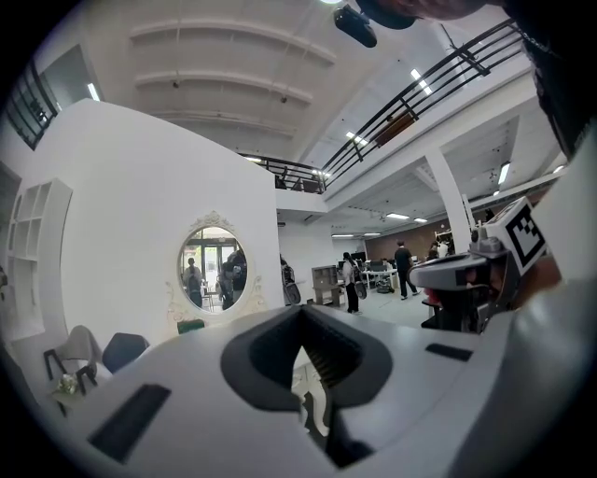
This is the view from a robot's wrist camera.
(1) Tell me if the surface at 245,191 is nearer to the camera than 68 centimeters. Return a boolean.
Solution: false
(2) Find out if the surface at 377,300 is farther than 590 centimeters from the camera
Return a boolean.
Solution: false
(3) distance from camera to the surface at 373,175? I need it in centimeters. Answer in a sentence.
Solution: The range from the camera to the surface at 373,175 is 220.4 centimeters.
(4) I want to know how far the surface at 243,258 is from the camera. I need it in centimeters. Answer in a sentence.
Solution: The distance from the camera to the surface at 243,258 is 93.9 centimeters.
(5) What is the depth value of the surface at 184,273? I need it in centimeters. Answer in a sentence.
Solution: Relative to the camera, the surface at 184,273 sits at a depth of 74.5 centimeters.
